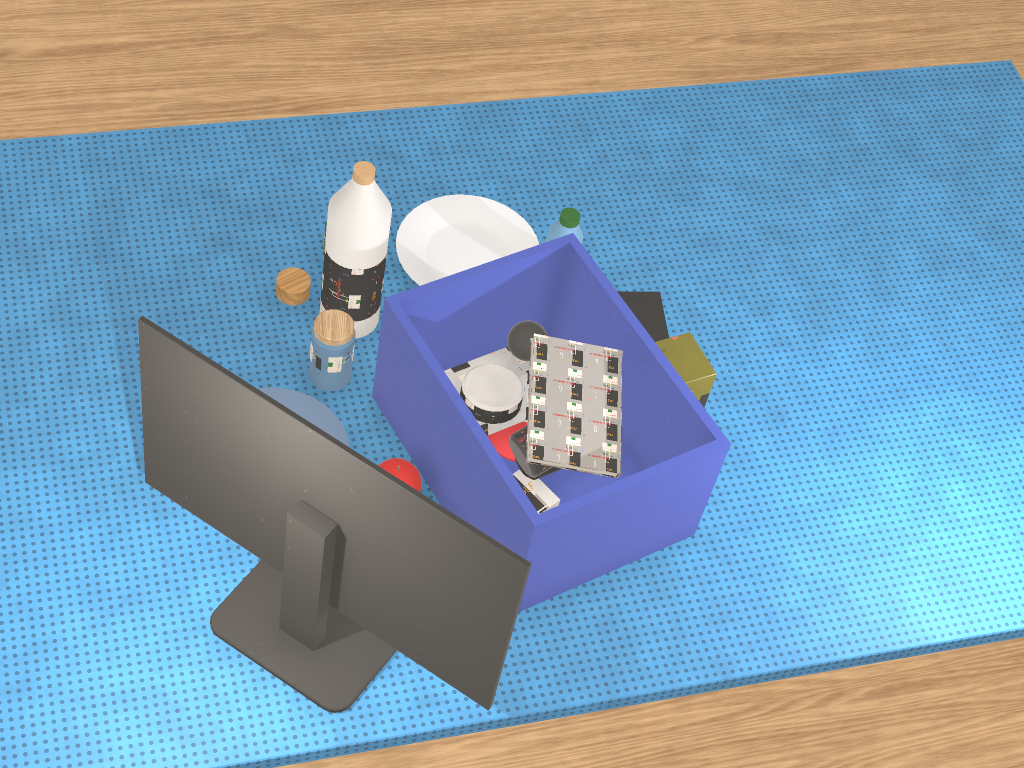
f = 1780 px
Prompt: Depth estimate for the jar at (332, 350), please.
Response: 2.47 m

Prompt: Using depth, how far is the plate at (459, 236) from the monitor at (324, 540)?
Response: 0.81 m

Prompt: Compare the depth of the monitor at (324, 540) and pixel (454, 298). Which is farther?
Response: pixel (454, 298)

Prompt: Pixel (534, 356) is how far from the camera?
Response: 2.37 m

Prompt: how far away is the plate at (459, 236) from the camera in this shot
Response: 2.77 m

Prompt: Is the cylinder at (293, 286) at less than 4 m from the camera? Write 1 for yes and 0 for no.
Response: 1

Prompt: Estimate the camera's range to pixel (360, 755).
Response: 3.23 m

